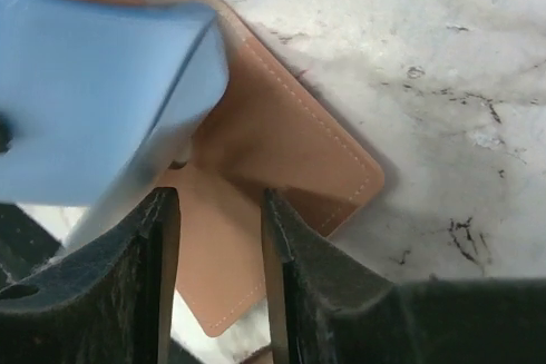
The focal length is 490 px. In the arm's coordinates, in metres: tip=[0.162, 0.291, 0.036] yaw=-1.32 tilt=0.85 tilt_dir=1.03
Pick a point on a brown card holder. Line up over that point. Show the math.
Brown card holder: pixel (270, 140)
Where the gripper would land: (252, 181)
Gap right in the picture ≈ 0.007 m
Gap up in the picture ≈ 0.016 m
Picture right, in the arm's axes = (cos(yaw), sin(yaw)) = (cos(-1.32), sin(-1.32)) = (0.248, -0.969)
Picture up, in the arm's axes = (-sin(yaw), cos(yaw)) = (0.969, 0.248)
Move = gap right × picture right + gap up × picture up = 0.007 × (0.248, -0.969) + 0.016 × (0.969, 0.248) = (0.017, -0.003) m
Goal = tip + move = (0.162, 0.291) + (0.017, -0.003) = (0.179, 0.288) m
Length of the move = √(0.017² + (-0.003)²) = 0.017 m
Already lined up (within 0.02 m)? 0.017 < 0.02, so yes
